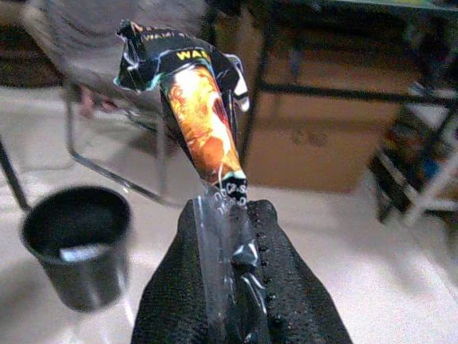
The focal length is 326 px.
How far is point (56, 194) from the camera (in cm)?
80.9
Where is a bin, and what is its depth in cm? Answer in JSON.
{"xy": [84, 239], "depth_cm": 92.0}
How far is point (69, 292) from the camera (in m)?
0.769
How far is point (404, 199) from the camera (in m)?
1.180
